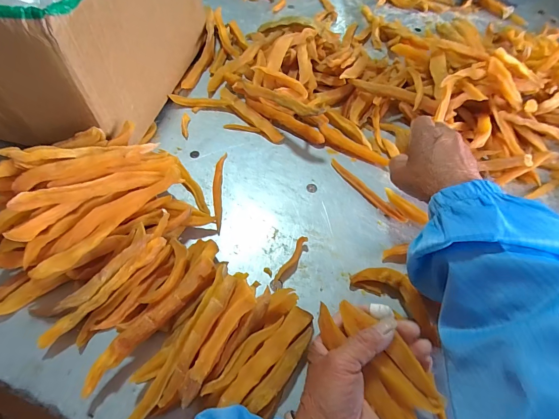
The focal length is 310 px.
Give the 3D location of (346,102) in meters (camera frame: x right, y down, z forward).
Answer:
(0.110, -0.180, 0.539)

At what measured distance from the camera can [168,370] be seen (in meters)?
0.291

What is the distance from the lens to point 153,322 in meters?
0.312

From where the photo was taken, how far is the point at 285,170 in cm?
47.4

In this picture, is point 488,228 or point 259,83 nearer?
point 488,228

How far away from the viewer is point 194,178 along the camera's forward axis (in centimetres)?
45.4

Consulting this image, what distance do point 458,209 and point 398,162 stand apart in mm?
102

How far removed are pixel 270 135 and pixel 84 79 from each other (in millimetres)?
265

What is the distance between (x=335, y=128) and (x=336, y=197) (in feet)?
0.418

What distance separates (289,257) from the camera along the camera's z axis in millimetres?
399

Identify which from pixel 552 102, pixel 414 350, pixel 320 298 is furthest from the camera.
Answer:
pixel 552 102

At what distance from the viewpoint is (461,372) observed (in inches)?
10.93

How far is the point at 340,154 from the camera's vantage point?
1.635ft

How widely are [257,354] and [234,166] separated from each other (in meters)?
0.269

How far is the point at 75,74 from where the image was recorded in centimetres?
33.0

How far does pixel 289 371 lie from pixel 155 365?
135 millimetres

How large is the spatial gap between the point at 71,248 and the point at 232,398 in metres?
0.229

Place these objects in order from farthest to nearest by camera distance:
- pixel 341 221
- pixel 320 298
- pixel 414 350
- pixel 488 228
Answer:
pixel 341 221
pixel 320 298
pixel 414 350
pixel 488 228

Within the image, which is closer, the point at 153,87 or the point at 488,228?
the point at 488,228

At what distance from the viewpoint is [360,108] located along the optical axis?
528mm

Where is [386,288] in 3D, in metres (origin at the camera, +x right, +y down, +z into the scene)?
(0.124, 0.093, 0.383)

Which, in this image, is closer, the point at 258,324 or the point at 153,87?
the point at 258,324

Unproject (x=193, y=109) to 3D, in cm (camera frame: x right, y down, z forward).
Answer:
(-15.2, -17.5, 53.5)
